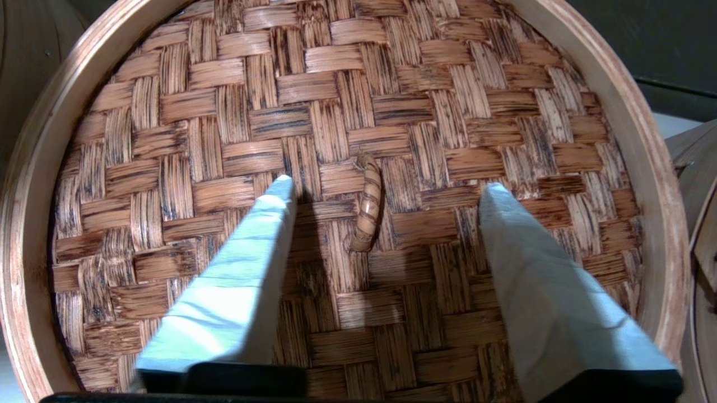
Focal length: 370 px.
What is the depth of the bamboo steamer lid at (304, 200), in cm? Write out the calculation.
Actual size ≈ 26.5 cm
Opposite edges: (52, 200), (678, 200)
Apparent size = 678 − 52 = 626 px
Distance from the camera = focal length × actual size ÷ apparent size = 370 × 26.5 ÷ 626 = 15.7 cm
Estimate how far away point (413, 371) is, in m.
0.138
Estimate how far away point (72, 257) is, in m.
0.149
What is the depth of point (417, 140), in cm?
15.1
